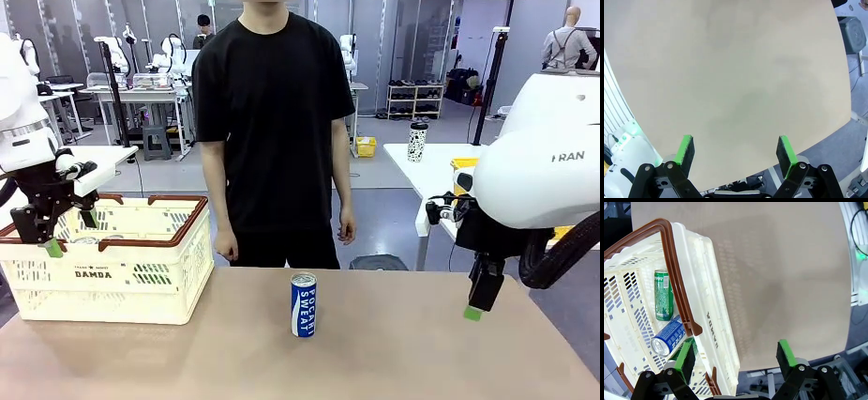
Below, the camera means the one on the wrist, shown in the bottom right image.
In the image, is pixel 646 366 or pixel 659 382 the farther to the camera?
pixel 646 366

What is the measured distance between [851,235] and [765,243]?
0.376 metres

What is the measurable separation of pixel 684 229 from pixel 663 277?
0.182 metres

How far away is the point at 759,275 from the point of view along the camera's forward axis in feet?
1.149

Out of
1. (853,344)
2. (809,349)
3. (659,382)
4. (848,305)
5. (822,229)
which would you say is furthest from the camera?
(853,344)

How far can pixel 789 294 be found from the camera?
0.355 m

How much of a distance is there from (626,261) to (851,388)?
1.761m

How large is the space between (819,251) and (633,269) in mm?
501

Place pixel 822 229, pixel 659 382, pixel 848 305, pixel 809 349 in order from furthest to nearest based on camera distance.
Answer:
pixel 809 349
pixel 848 305
pixel 822 229
pixel 659 382

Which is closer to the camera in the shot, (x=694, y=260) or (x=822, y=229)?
(x=694, y=260)

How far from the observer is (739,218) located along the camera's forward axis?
31.4 cm

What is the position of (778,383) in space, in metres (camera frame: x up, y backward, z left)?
(-0.898, -1.475, -0.486)

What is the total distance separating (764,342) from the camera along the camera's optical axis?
0.402 m

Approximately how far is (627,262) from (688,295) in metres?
0.221

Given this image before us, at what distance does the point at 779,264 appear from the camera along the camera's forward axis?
337mm

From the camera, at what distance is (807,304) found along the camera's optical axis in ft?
1.174

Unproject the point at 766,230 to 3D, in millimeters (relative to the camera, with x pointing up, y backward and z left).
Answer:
(170, -317, -73)

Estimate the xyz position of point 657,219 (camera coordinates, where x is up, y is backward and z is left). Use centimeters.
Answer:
(10.2, -14.3, 9.3)

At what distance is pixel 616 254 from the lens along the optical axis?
16.8 centimetres

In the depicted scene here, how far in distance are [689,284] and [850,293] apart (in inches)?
16.13

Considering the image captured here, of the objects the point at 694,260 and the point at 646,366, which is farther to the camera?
the point at 646,366

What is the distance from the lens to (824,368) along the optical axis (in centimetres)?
8.6

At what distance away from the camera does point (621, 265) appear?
0.267 meters
